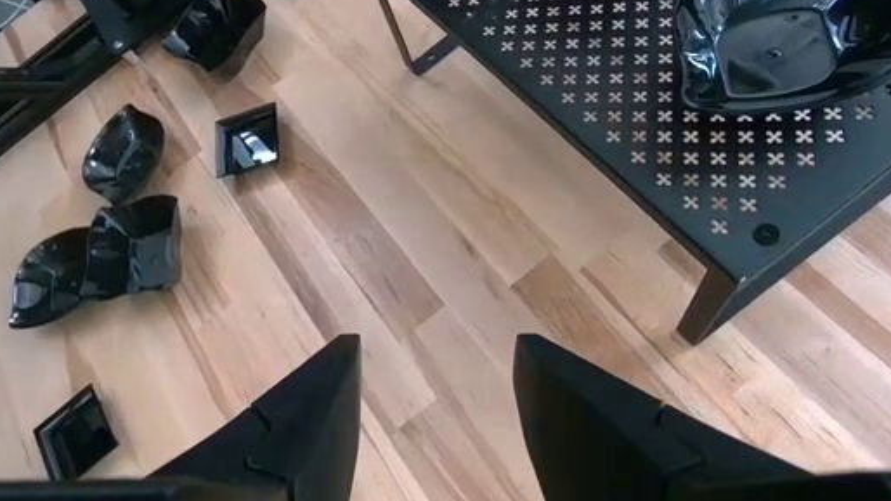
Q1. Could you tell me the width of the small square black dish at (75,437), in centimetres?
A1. Probably around 6.0 centimetres.

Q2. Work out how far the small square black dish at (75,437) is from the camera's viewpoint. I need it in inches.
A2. Approximately 17.7 inches.

